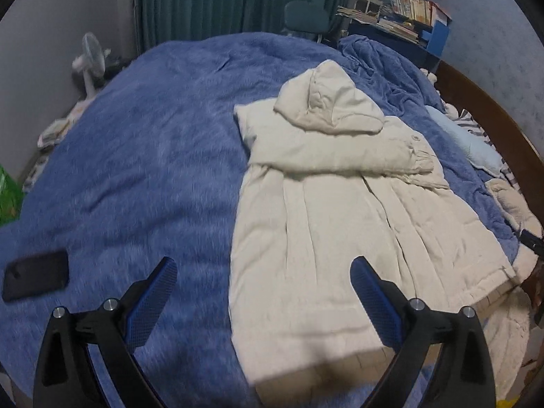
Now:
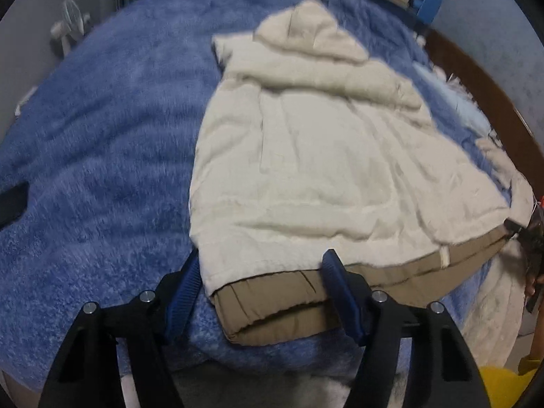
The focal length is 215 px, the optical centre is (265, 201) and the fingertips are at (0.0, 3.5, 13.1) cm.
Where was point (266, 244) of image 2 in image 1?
[290, 350]
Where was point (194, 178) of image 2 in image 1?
[232, 290]
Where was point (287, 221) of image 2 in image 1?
[306, 327]
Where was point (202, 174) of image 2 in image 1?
[238, 286]
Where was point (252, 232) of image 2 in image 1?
[280, 340]
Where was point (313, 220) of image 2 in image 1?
[325, 323]
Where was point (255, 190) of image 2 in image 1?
[281, 300]
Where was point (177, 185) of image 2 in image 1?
[218, 289]
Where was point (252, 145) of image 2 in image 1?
[278, 250]
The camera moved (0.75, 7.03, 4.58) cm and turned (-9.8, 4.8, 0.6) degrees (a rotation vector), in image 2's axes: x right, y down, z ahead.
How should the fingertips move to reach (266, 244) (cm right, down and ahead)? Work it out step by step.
Same point in image 1: (290, 350)
Lens distortion: too large to triangulate
Depth by eye ≈ 13.1 cm
Right of the camera = (x - centre x) · depth / focal length = (266 - 265) · 13.1 / 215 = 0.1 cm
Down from the camera = (y - centre y) · depth / focal length = (244 - 201) · 13.1 / 215 = 2.6 cm
From the fingertips = (right, down, depth) - fingertips = (0.1, 2.6, 13.1) - (0.0, 3.5, 13.1) = (0.1, -0.9, 0.0) cm
If I closed now, would that point be between the fingertips? yes
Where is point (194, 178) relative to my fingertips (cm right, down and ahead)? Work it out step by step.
Same point in image 1: (232, 290)
Lens distortion: too large to triangulate
Depth by eye ≈ 16.9 cm
Right of the camera ≈ -5.7 cm
Down from the camera ≈ -1.9 cm
From the fingertips = (right, down, depth) - fingertips = (-5.7, -1.9, 16.9) - (0.0, 3.5, 13.1) = (-5.7, -5.4, 3.8) cm
If I closed now, would that point be between the fingertips? no
